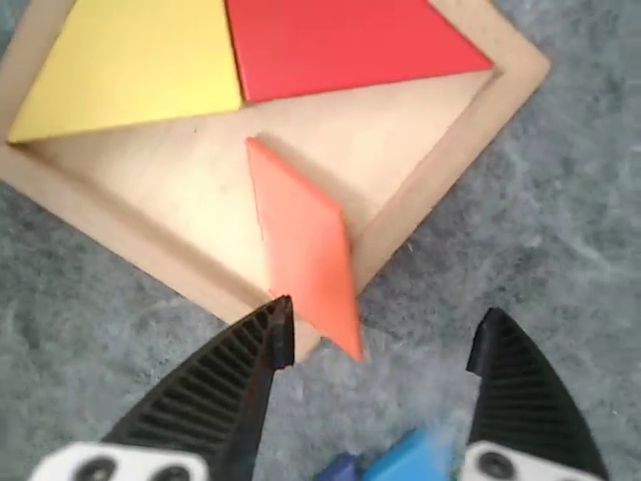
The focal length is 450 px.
the point at (415, 79) further from lens than the point at (414, 362)
Return JSON.
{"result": false}

the orange parallelogram near (305, 246) further from lens than the point at (478, 450)
Return JSON.
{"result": true}

the point at (283, 71) further from lens than the point at (613, 225)
Return JSON.
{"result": false}

the point at (536, 33) further from lens than the point at (589, 274)
Return JSON.
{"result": false}

Roughly how far is the point at (536, 33) from the point at (414, 362) in the actual scene in millimetres? Return JSON.
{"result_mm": 114}

